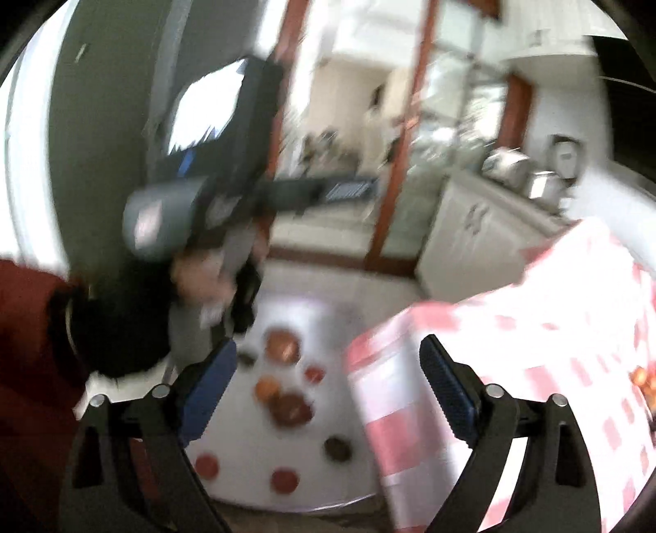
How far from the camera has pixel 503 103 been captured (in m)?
1.083

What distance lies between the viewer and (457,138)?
4.222 feet

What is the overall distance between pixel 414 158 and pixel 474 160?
0.449m

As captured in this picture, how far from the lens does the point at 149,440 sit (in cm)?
4.5

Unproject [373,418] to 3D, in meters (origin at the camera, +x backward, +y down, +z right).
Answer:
(-0.217, 0.144, 0.044)

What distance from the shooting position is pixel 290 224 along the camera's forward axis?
2199 millimetres

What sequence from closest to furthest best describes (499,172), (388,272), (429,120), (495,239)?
(495,239) < (499,172) < (429,120) < (388,272)

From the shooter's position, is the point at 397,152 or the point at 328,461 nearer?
the point at 328,461

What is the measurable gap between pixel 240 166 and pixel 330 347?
0.409 m

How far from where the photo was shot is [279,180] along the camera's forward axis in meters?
0.137

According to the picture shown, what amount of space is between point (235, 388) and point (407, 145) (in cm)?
145.6

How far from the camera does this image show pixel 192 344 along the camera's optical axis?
0.158 metres

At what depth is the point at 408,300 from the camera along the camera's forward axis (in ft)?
4.951

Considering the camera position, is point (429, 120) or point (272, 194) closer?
point (272, 194)

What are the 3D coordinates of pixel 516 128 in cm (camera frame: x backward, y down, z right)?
(-112.1, -95.0, 123.9)

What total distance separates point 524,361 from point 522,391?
5.3cm

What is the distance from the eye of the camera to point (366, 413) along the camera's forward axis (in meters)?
0.224
